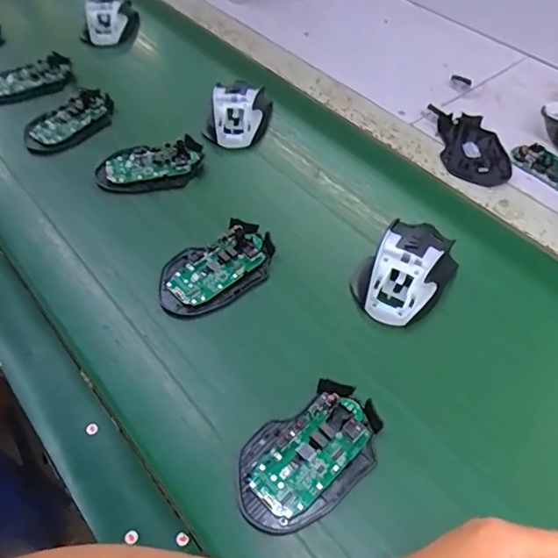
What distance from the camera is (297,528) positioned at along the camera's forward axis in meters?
0.357

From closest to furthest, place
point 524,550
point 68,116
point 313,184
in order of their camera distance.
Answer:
point 524,550, point 313,184, point 68,116

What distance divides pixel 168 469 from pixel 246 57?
1.799ft

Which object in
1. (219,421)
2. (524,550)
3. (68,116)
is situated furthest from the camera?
(68,116)

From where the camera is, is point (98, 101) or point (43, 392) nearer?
point (43, 392)

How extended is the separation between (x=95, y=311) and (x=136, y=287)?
0.042 metres

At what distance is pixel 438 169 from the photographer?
583mm

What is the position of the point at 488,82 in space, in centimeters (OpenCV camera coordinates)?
(27.8, -26.0, 70.6)

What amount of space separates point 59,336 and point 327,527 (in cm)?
27.5

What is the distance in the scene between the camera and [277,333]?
1.465ft

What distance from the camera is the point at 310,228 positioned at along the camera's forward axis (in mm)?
529

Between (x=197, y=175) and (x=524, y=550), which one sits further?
(x=197, y=175)

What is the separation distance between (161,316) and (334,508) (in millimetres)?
214

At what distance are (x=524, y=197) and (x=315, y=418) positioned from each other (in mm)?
342

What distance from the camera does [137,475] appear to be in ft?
1.280

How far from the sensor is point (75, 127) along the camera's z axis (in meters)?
0.638

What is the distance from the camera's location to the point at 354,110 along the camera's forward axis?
664 millimetres

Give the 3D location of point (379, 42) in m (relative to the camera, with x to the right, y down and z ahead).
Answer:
(0.148, -0.349, 0.784)

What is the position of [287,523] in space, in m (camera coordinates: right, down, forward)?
(0.006, 0.164, 0.357)

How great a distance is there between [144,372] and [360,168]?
12.47 inches

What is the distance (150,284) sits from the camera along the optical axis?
0.484 metres

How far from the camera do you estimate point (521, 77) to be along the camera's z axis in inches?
27.96
